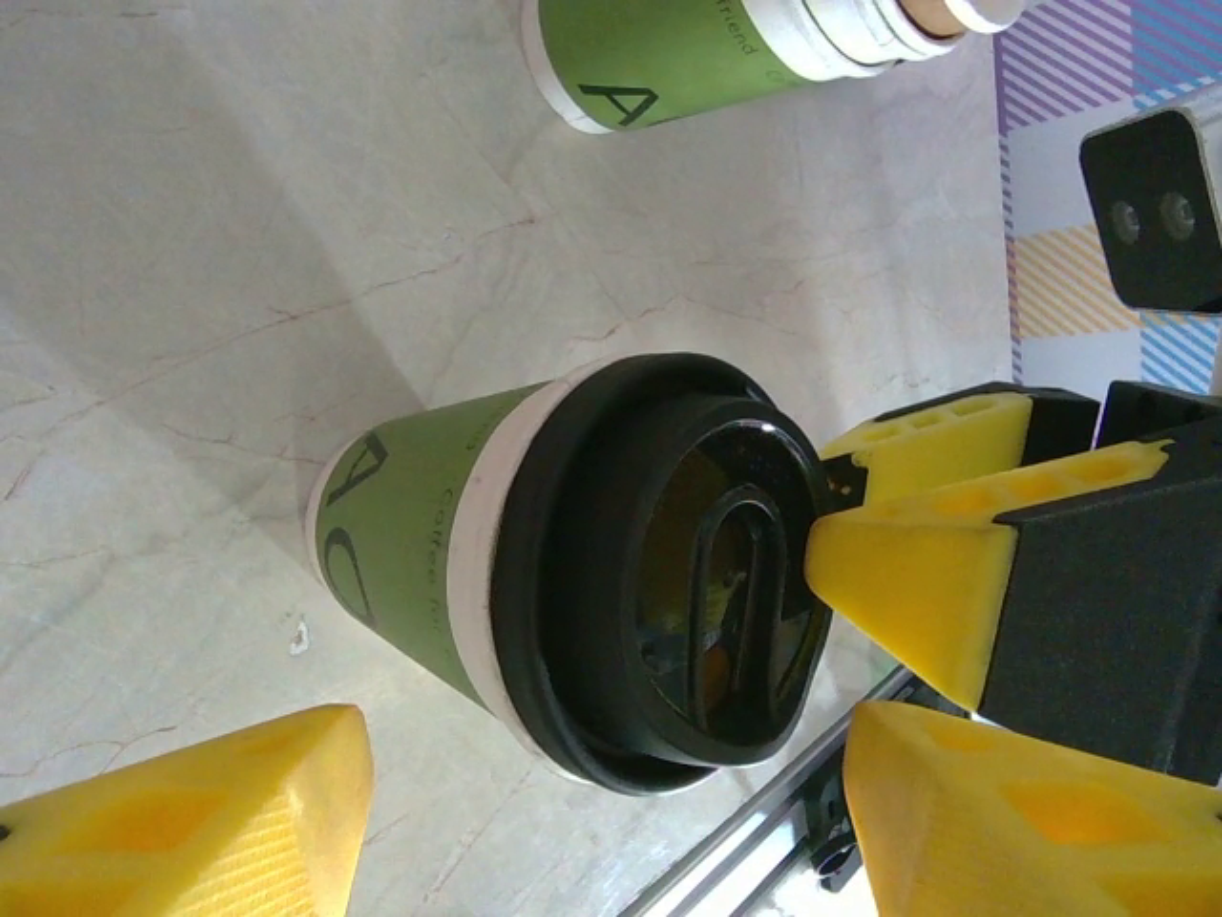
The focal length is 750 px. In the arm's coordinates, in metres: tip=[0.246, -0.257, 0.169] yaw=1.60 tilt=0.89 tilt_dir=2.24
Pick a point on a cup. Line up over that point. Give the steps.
Cup: pixel (579, 545)
Where the gripper would land: (209, 604)
Gap right in the image: about 0.017 m
Gap up in the image: about 0.022 m
Image right, in the arm's axes = (cos(yaw), sin(yaw)) = (cos(1.60), sin(1.60)) = (-0.029, 1.000)
Image up, in the arm's axes = (-sin(yaw), cos(yaw)) = (-1.000, -0.029)
Move = gap right * image right + gap up * image up = 0.017 * (-0.029, 1.000) + 0.022 * (-1.000, -0.029) = (-0.022, 0.016) m
New position = tip + move = (0.246, -0.257) + (-0.022, 0.016) = (0.224, -0.241) m
Length of the move = sqrt((-0.022)^2 + 0.016^2) = 0.027 m
Lined up before moving (within 0.02 m)? 0.027 >= 0.02, so no
